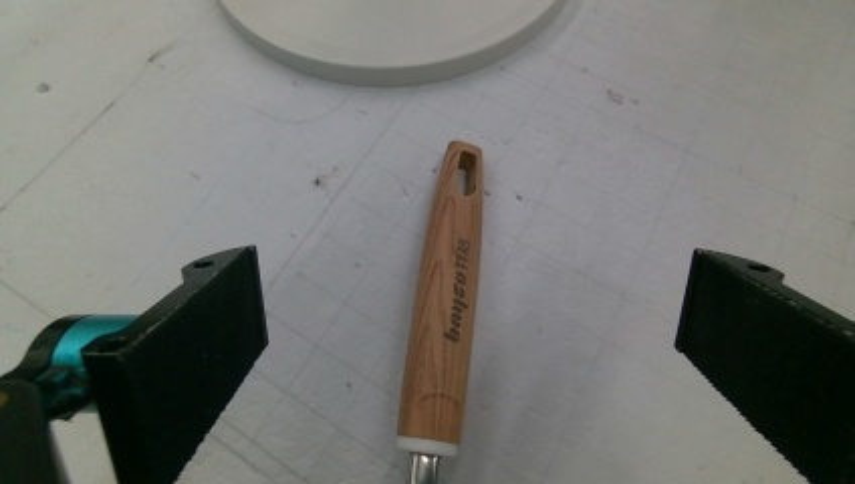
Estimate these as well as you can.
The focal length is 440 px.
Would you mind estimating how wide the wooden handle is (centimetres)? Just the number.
2.0
